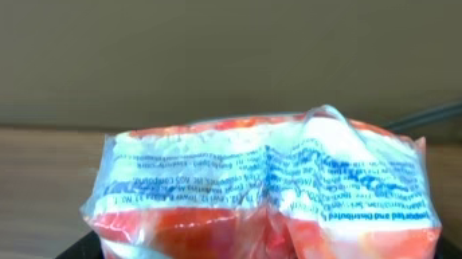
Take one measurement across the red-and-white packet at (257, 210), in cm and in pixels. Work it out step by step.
Physical size ~ 5.6 cm
Edges: (82, 210), (435, 210)
Size in the image = 435 - 82 = 353 px
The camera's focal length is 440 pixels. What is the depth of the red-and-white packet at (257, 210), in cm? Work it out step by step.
Distance = focal length * physical size / size in the image = 440 * 5.6 / 353 = 7.0 cm
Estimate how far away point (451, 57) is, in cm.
24.0
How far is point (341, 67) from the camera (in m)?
0.264
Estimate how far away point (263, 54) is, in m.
0.270
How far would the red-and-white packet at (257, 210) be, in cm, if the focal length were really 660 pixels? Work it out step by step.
Distance = focal length * physical size / size in the image = 660 * 5.6 / 353 = 10.5 cm
